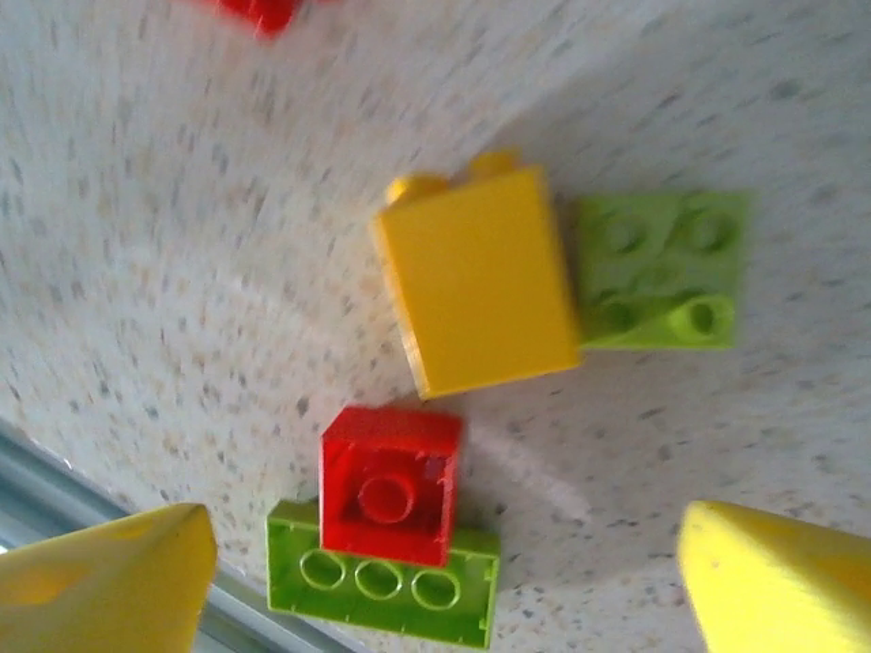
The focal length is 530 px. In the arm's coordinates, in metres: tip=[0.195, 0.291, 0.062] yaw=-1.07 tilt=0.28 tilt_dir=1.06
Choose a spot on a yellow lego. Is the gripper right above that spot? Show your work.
Yellow lego: at (470, 250)
Going straight down, the gripper lands at: (465, 449)
Error right in the picture ≈ 0.003 m
Error up in the picture ≈ 0.046 m
Picture right, in the arm's axes = (cos(yaw), sin(yaw)) = (cos(-1.07), sin(-1.07)) = (0.480, -0.877)
Picture up, in the arm's axes = (-sin(yaw), cos(yaw)) = (0.877, 0.480)
Move = error right × picture right + error up × picture up = 0.003 × (0.480, -0.877) + 0.046 × (0.877, 0.480) = (0.042, 0.019) m
Goal = tip + move = (0.195, 0.291) + (0.042, 0.019) = (0.237, 0.310) m
Length of the move = √(0.042² + 0.019²) = 0.046 m
Lined up (within 0.02 m)? 0.046 ≥ 0.02, so no
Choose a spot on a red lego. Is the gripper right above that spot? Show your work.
Red lego: at (388, 459)
Going straight down, the gripper lands at: (465, 449)
Error right in the picture ≈ -0.018 m
Error up in the picture ≈ -0.004 m
Picture right, in the arm's axes = (cos(yaw), sin(yaw)) = (cos(-1.07), sin(-1.07)) = (0.480, -0.877)
Picture up, in the arm's axes = (-sin(yaw), cos(yaw)) = (0.877, 0.480)
Move = error right × picture right + error up × picture up = -0.018 × (0.480, -0.877) + (-0.004) × (0.877, 0.480) = (-0.012, 0.014) m
Goal = tip + move = (0.195, 0.291) + (-0.012, 0.014) = (0.183, 0.305) m
Length of the move = √((-0.012)² + 0.014²) = 0.018 m
Lined up (within 0.02 m)? 0.018 < 0.02, so yes
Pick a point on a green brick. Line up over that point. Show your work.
Green brick: at (442, 604)
Going straight down, the gripper lands at: (465, 449)
Error right in the picture ≈ -0.007 m
Error up in the picture ≈ -0.050 m
Picture right, in the arm's axes = (cos(yaw), sin(yaw)) = (cos(-1.07), sin(-1.07)) = (0.480, -0.877)
Picture up, in the arm's axes = (-sin(yaw), cos(yaw)) = (0.877, 0.480)
Move = error right × picture right + error up × picture up = -0.007 × (0.480, -0.877) + (-0.050) × (0.877, 0.480) = (-0.047, -0.018) m
Goal = tip + move = (0.195, 0.291) + (-0.047, -0.018) = (0.148, 0.273) m
Length of the move = √((-0.047)² + (-0.018)²) = 0.050 m
Lined up to begin with (within 0.02 m)? 0.050 ≥ 0.02, so no
